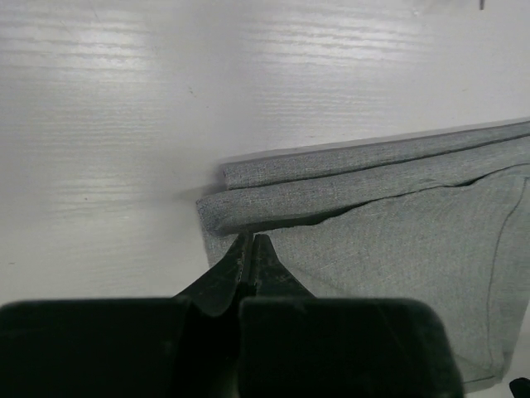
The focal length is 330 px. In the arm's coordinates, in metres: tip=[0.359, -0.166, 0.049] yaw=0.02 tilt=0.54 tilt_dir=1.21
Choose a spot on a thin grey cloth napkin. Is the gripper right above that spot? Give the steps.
Thin grey cloth napkin: at (420, 219)
Going straight down, the gripper lands at: (245, 215)
Offset right in the image ≈ 0.118 m
Offset up in the image ≈ -0.019 m
Image right, in the arm's axes = (cos(yaw), sin(yaw)) = (cos(0.02), sin(0.02)) = (1.000, 0.020)
Image up, in the arm's axes = (-sin(yaw), cos(yaw)) = (-0.020, 1.000)
Move = offset right × image right + offset up × image up = 0.118 × (1.000, 0.020) + (-0.019) × (-0.020, 1.000) = (0.118, -0.017) m
New position = tip + move = (0.359, -0.166) + (0.118, -0.017) = (0.477, -0.183) m
Length of the move = √(0.118² + (-0.017)²) = 0.119 m
Lined up (within 0.02 m)? 0.119 ≥ 0.02, so no
